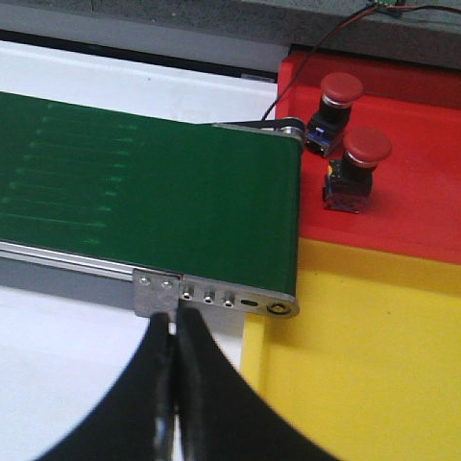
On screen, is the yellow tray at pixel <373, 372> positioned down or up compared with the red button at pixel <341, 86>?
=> down
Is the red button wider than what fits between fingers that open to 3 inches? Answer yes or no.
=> No.
